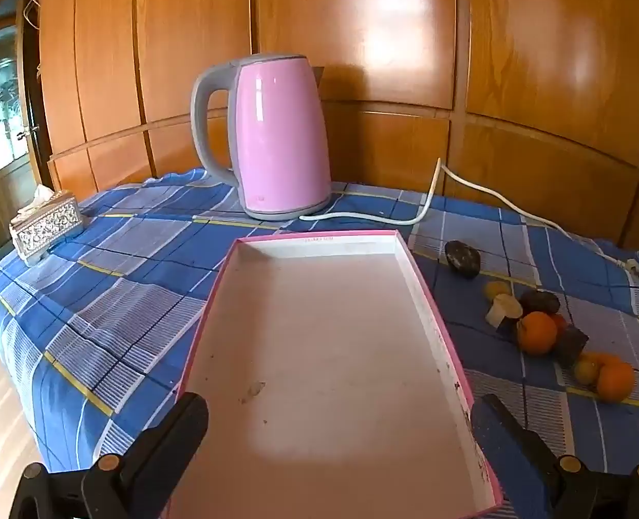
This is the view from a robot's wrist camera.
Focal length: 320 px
estimated depth of the spot at pixel 245,439 (cm)	17.7
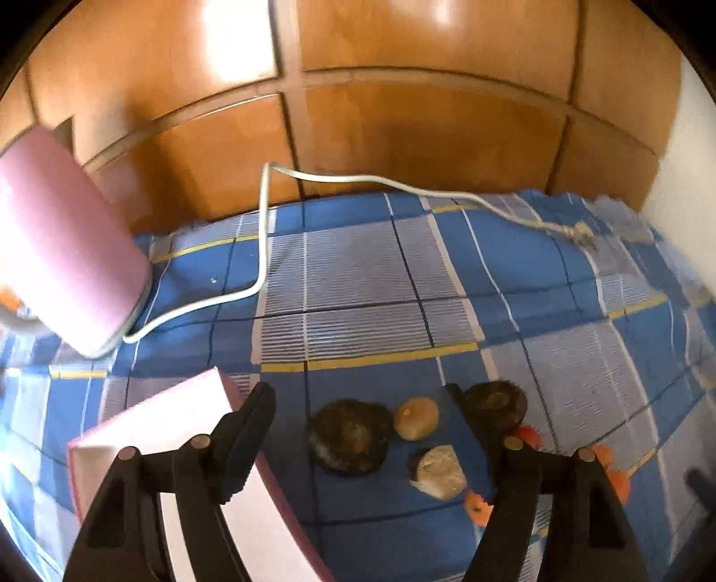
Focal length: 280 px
estimated depth of the spot at pixel 427,263 (cm)	24.7
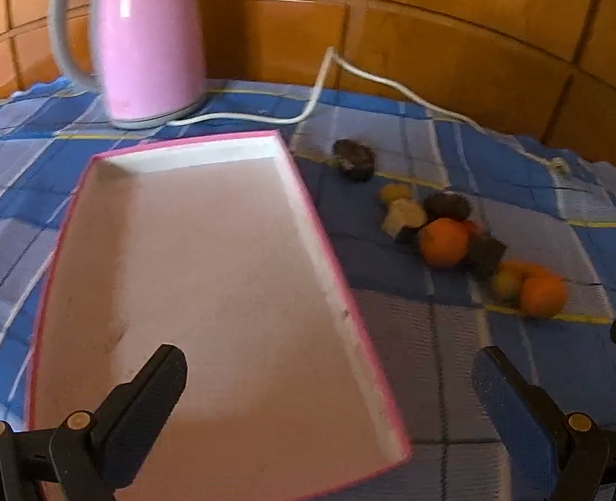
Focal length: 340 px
estimated depth of the spot at pixel 352,226 (cm)	28.0
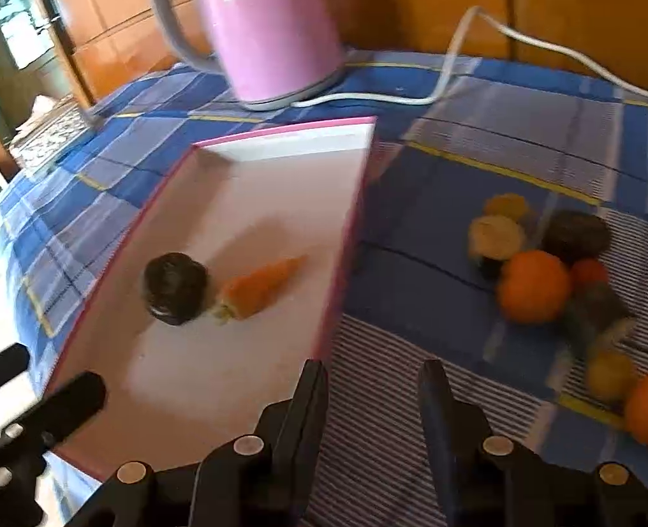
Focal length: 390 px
estimated depth of the spot at pixel 361,24 (cm)	49.0
